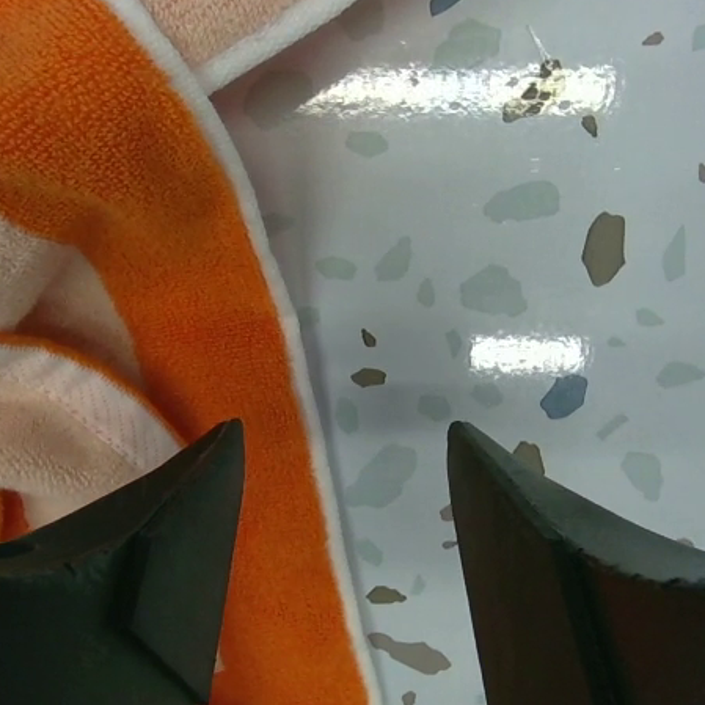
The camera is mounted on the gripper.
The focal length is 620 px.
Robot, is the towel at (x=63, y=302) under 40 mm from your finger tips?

no

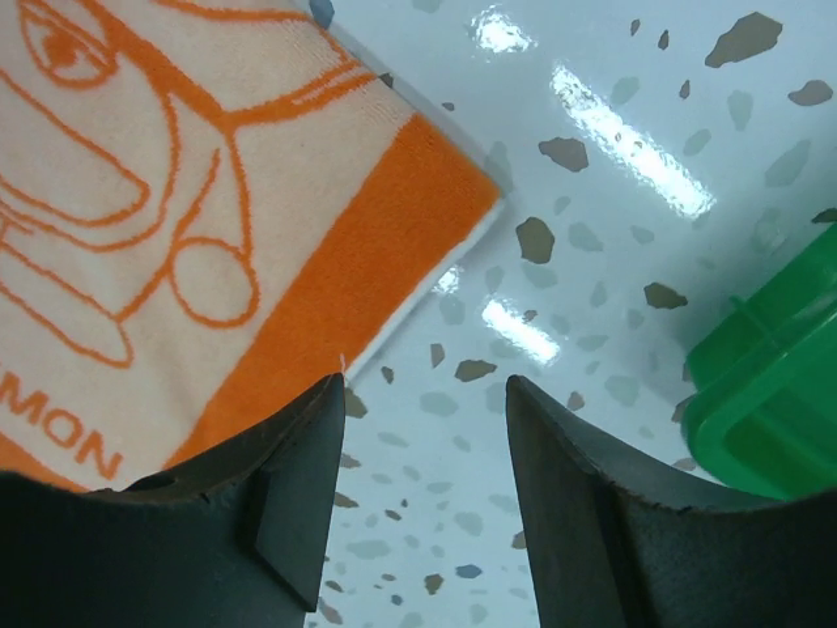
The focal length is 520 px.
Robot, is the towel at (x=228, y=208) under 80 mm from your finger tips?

no

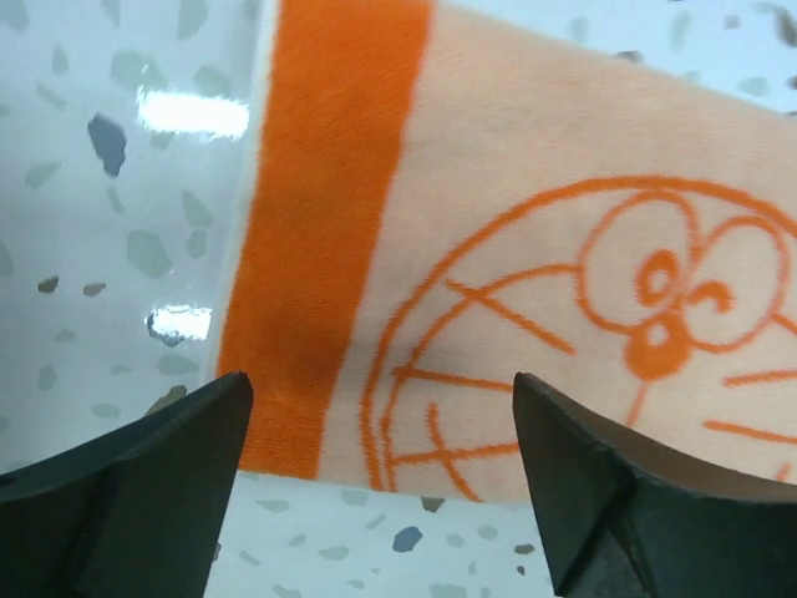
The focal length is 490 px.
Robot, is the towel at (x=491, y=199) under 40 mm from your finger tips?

no

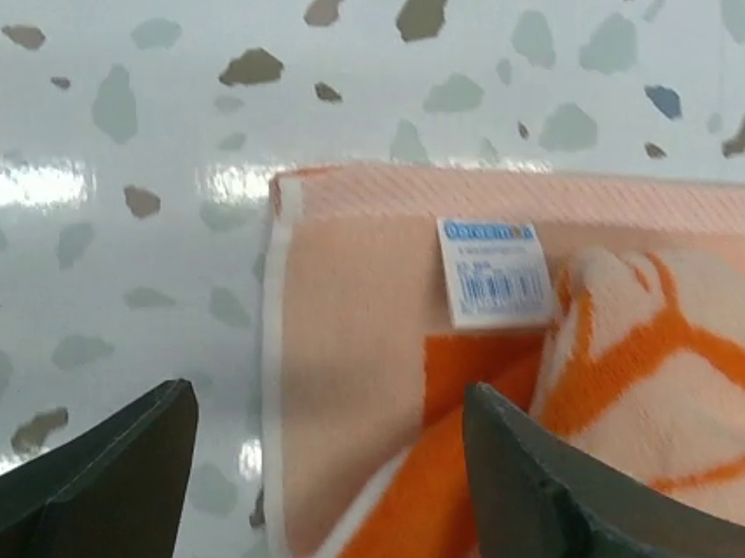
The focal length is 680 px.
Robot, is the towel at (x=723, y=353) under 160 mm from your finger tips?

yes

